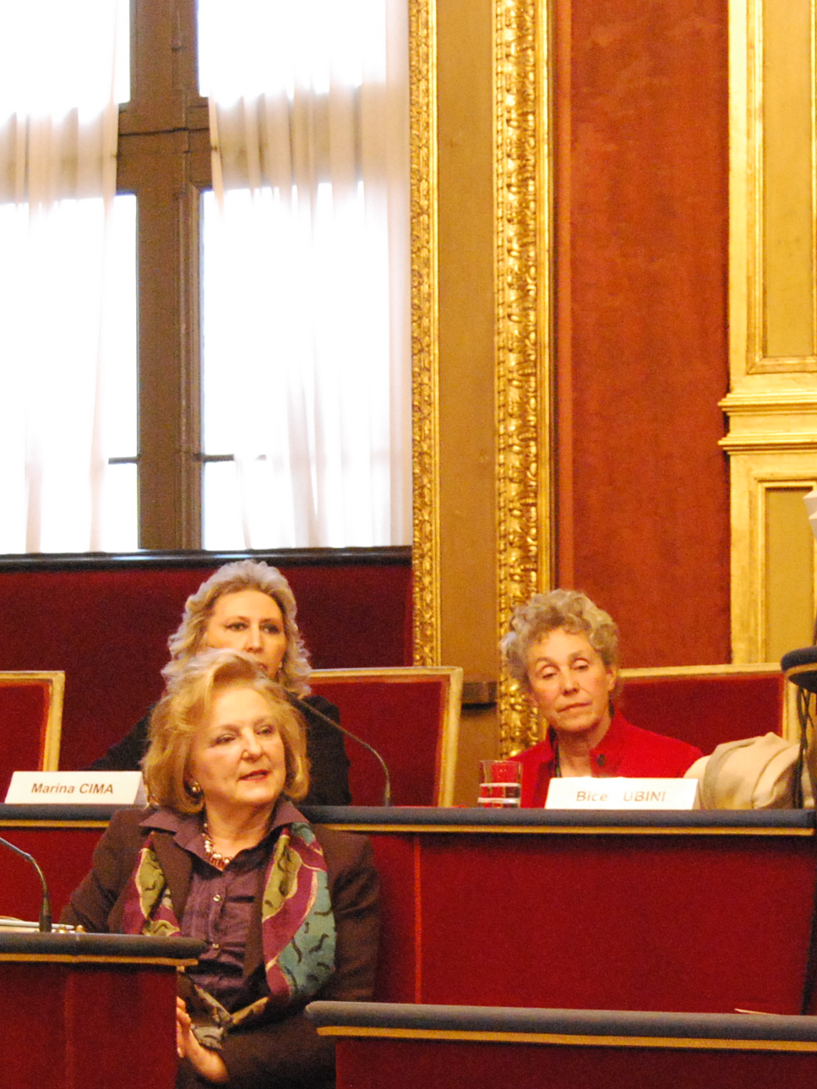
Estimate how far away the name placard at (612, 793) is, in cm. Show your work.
Edges: (547, 793), (697, 794)
True size ≈ 24.7 cm
Size in the image = sqrt((697 - 547)^2 + (794 - 793)^2) = 150 px
Focal length ≈ 3540 px
Distance = focal length * true size / size in the image = 3540 * 24.7 / 150 = 582.9 cm
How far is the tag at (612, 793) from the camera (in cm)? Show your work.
Edges: (547, 793), (696, 793)
True size ≈ 24.4 cm
Size in the image = 696 - 547 = 149 px
Distance = focal length * true size / size in the image = 3540 * 24.4 / 149 = 579.7 cm
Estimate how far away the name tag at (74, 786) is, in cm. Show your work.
Edges: (9, 787), (143, 787)
True size ≈ 26.9 cm
Size in the image = 143 - 9 = 134 px
Distance = focal length * true size / size in the image = 3540 * 26.9 / 134 = 710.6 cm
